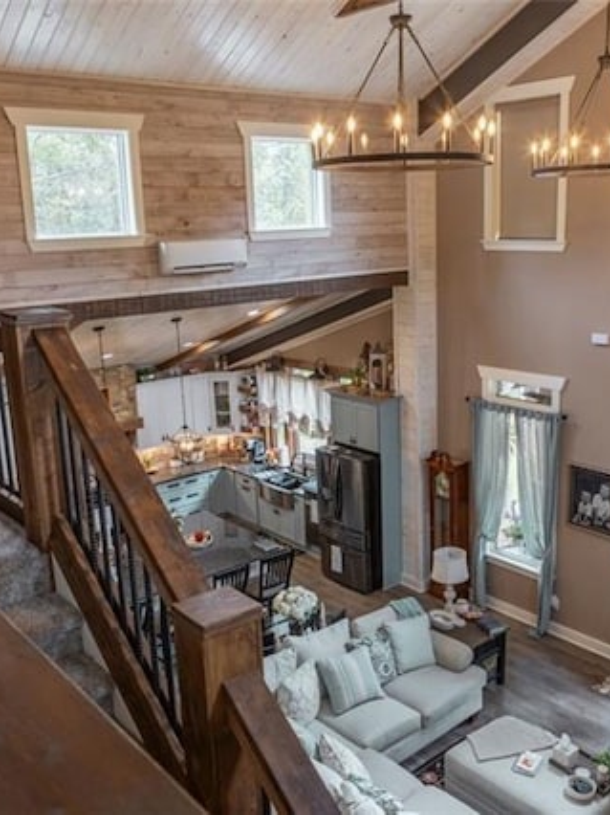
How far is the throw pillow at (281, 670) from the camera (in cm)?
634.0
